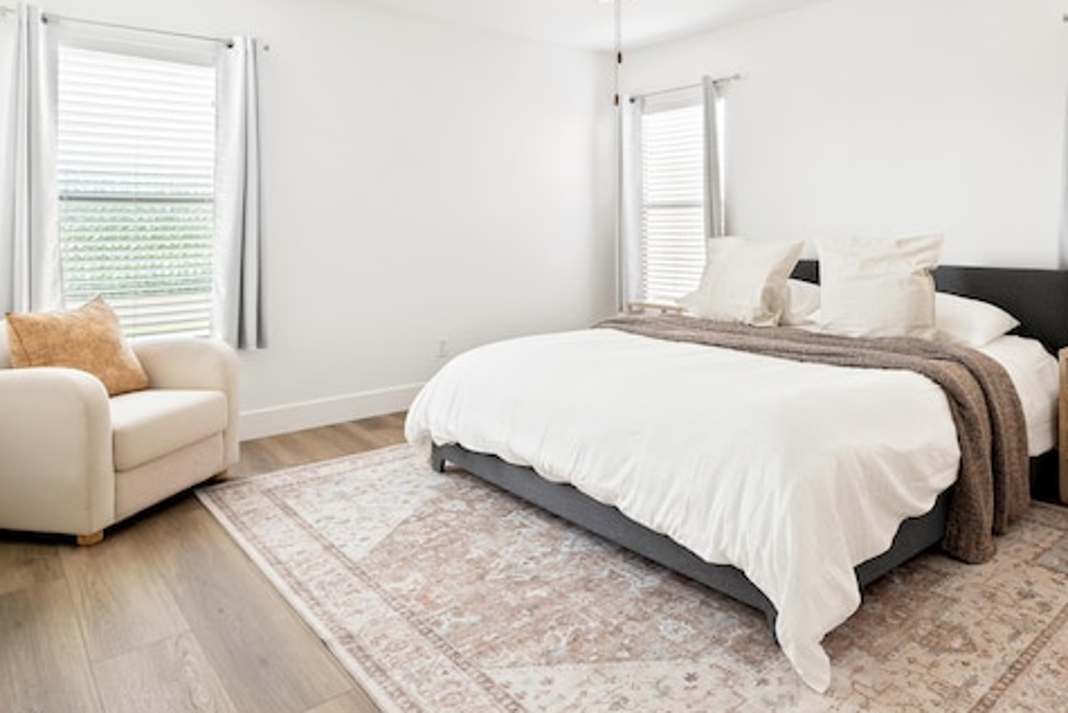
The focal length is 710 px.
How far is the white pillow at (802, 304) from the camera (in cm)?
399.2
